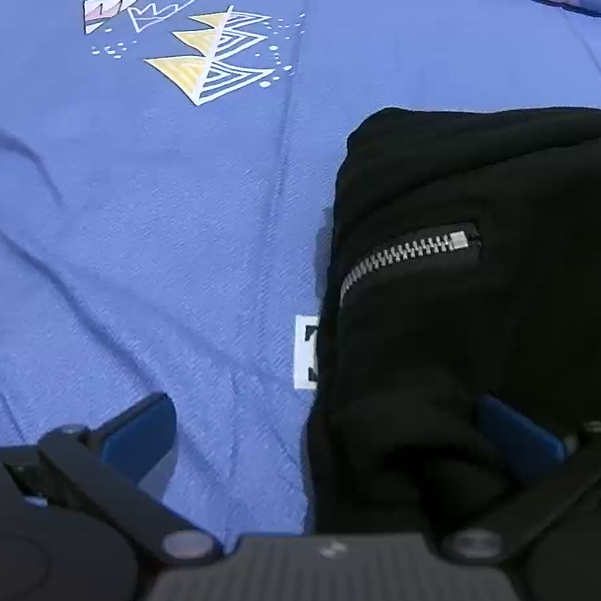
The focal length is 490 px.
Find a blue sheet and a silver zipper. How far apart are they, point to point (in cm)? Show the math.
Blue sheet: at (168, 70), depth ≈ 29.8 cm
Silver zipper: at (450, 239), depth ≈ 15.5 cm
Offset across the image ≈ 19.8 cm
Depth offset = 29.8 - 15.5 = 14.3 cm
Total distance = sqrt(offset across the image^2 + depth offset^2) = sqrt(19.8^2 + 14.3^2) = 24.4 cm
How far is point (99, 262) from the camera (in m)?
0.21
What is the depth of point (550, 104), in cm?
31.2
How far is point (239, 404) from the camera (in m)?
0.18
